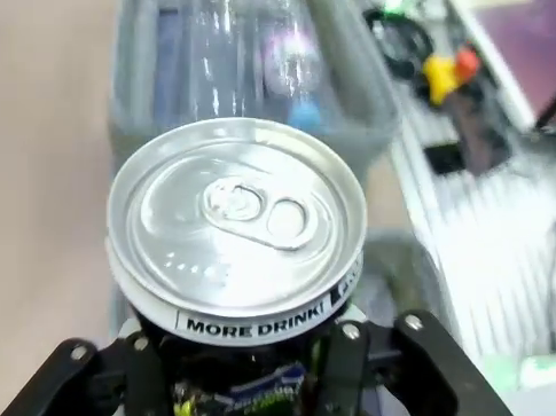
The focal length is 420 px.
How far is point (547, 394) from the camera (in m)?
0.335
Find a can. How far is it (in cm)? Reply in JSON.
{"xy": [237, 214], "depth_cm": 10.0}
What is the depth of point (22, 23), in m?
0.457
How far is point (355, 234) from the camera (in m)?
0.098
